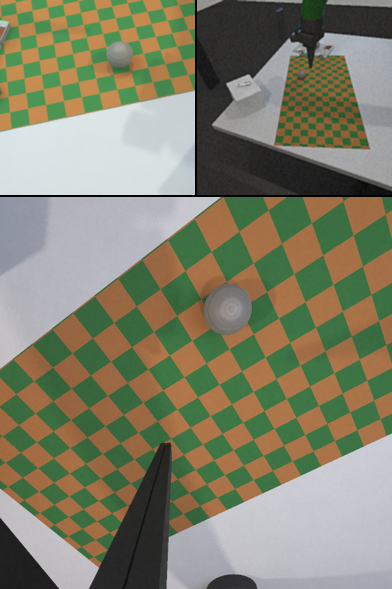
Prompt: Is the ball near [227, 309] at less than 9 centimetres from the camera? Return a boolean.
Response: false

Prompt: Is pixel [285, 298] at less than 40 centimetres from the camera? Return a boolean.
Response: true

Prompt: Is pixel [50, 424] at less than 51 centimetres from the camera? Return a boolean.
Response: true

Prompt: Is pixel [340, 420] at less than 15 centimetres from the camera? Return a boolean.
Response: false

